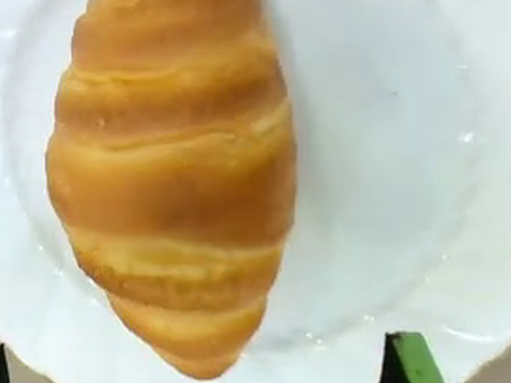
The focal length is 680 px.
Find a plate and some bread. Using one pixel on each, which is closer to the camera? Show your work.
Plate: at (408, 81), depth ~ 18.0 cm
Bread: at (173, 128), depth ~ 15.9 cm
Depths: 15.9 < 18.0
Closer: bread
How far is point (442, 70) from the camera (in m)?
0.17
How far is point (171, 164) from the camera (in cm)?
15.9
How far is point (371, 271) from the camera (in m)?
0.21
